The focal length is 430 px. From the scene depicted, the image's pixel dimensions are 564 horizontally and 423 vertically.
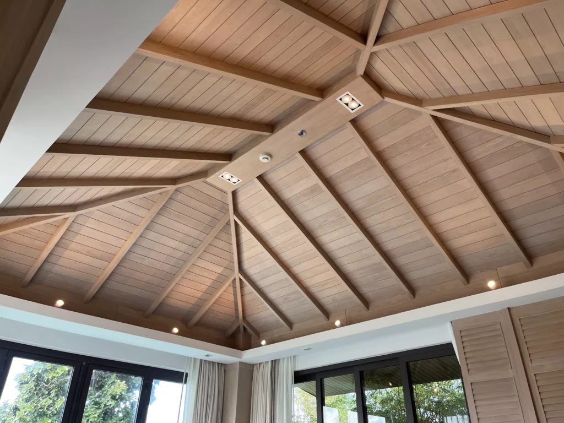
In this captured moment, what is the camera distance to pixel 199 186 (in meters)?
4.33

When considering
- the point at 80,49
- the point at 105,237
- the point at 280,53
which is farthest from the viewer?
the point at 105,237

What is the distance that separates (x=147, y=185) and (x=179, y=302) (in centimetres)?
209

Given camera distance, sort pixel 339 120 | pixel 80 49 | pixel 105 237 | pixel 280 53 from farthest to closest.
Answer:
pixel 105 237 → pixel 339 120 → pixel 280 53 → pixel 80 49

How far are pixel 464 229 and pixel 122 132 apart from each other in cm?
309

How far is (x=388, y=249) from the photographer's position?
4441 mm

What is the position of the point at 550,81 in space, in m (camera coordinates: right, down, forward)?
(1.69, -0.82, 2.70)

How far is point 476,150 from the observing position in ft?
11.6

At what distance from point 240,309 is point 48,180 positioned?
3029 millimetres

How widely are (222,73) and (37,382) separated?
410cm

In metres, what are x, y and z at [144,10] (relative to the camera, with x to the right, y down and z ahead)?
(-0.53, -0.78, 1.66)

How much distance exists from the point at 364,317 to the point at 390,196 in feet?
5.27

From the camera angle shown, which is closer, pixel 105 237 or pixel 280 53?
pixel 280 53

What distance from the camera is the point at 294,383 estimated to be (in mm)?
5781

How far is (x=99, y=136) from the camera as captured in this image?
3113mm

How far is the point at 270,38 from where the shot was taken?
2.77m

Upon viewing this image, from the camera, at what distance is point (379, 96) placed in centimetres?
331

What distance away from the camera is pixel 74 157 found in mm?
3217

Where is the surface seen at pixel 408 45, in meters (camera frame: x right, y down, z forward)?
(0.84, -1.10, 2.85)

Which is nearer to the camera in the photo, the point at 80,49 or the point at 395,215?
the point at 80,49

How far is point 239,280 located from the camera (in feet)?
17.6

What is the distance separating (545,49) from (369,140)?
1.50 metres

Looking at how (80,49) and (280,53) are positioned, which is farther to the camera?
(280,53)
